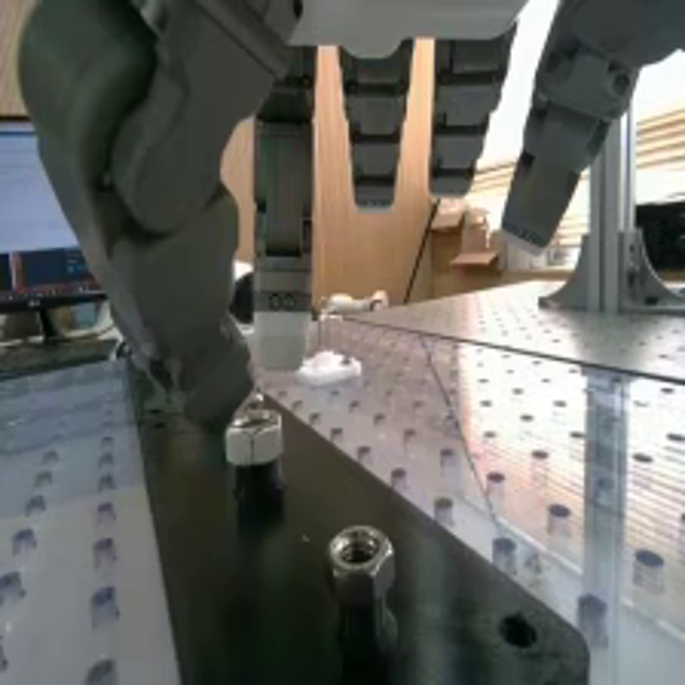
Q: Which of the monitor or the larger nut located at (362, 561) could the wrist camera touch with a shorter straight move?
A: the larger nut
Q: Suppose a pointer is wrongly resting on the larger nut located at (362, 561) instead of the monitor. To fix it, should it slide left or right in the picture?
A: left
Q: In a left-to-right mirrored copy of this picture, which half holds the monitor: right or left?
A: right
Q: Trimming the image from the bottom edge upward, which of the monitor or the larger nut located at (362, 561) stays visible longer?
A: the monitor
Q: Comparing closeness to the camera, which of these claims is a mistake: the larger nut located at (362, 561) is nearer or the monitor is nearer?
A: the monitor is nearer
